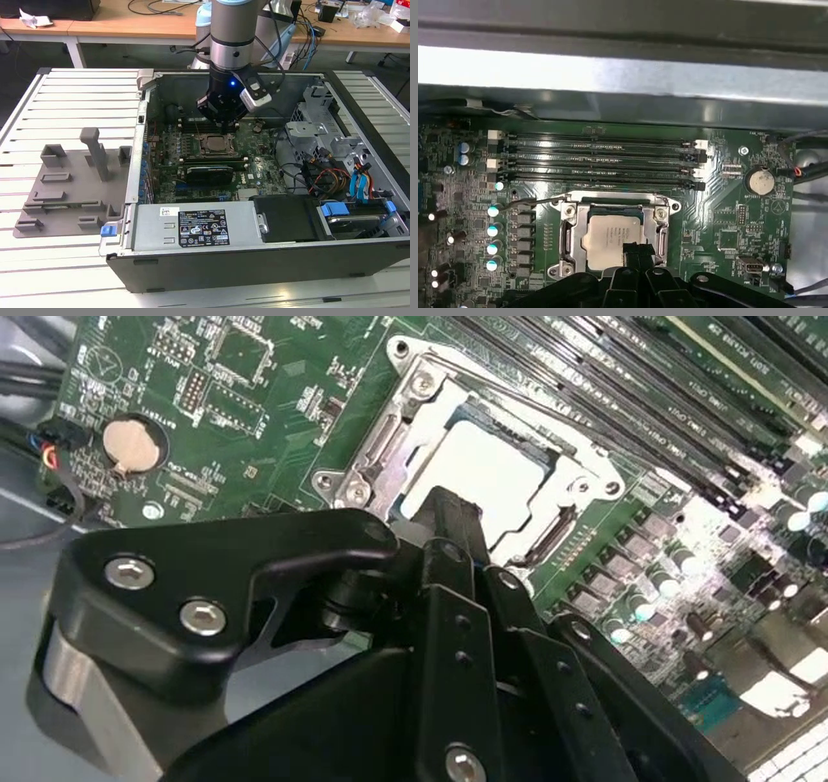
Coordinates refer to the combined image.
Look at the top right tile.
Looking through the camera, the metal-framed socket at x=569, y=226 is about 19.8 centimeters away.
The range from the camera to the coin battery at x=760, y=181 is 19.9 centimeters.
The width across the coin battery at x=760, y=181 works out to 2.3 centimeters.
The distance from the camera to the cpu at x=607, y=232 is 19.4 centimeters.
